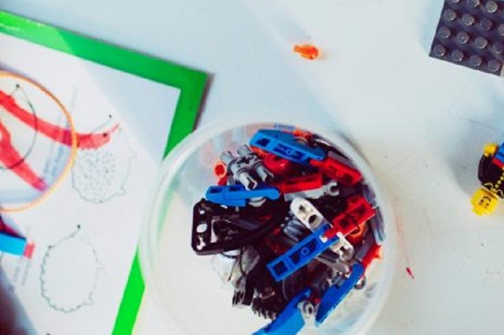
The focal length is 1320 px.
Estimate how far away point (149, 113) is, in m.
0.58
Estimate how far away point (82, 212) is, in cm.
58.7
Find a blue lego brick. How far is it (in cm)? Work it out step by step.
Position in the image: (285, 146)
Edges: (253, 135), (324, 158)
Apparent size = √((324 − 253)² + (158 − 135)²) = 75 px
True size ≈ 3.0 cm
Distance from the camera = focal length × true size / apparent size = 1320 × 3.0 / 75 = 52.8 cm
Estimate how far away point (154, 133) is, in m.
0.58
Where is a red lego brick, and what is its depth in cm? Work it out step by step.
Position in the image: (337, 170)
Edges: (310, 159), (360, 180)
Apparent size = √((360 − 310)² + (180 − 159)²) = 54 px
True size ≈ 2.2 cm
Distance from the camera = focal length × true size / apparent size = 1320 × 2.2 / 54 = 53.8 cm
